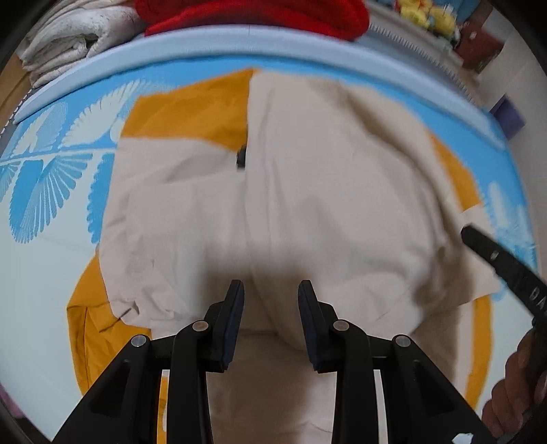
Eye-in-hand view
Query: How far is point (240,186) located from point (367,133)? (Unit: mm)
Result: 150
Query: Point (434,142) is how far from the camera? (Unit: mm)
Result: 275
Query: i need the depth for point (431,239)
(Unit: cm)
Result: 15.6
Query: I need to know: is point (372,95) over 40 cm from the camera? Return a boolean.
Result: False
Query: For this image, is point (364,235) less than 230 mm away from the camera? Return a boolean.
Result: True
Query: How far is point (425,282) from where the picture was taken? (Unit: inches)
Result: 6.1
